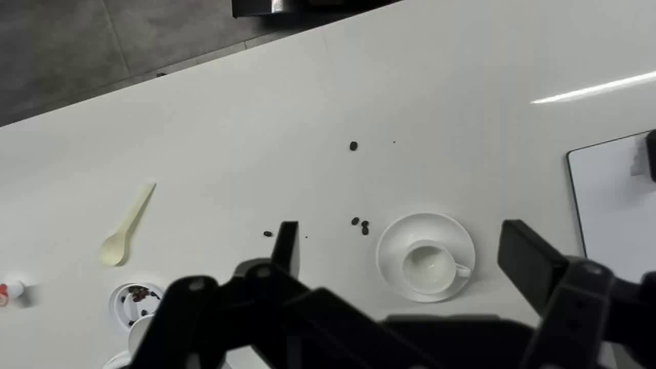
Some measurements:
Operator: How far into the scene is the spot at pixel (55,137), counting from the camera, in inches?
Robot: Roughly 20.6 inches.
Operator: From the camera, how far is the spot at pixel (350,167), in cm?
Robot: It's roughly 47.8 centimetres from the lens.
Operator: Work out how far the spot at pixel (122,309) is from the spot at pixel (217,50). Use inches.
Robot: About 34.0 inches.
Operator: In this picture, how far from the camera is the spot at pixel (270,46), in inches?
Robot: Around 18.2 inches.
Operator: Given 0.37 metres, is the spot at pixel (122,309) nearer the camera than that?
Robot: No
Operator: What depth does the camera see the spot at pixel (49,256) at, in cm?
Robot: It's about 56.3 centimetres away.
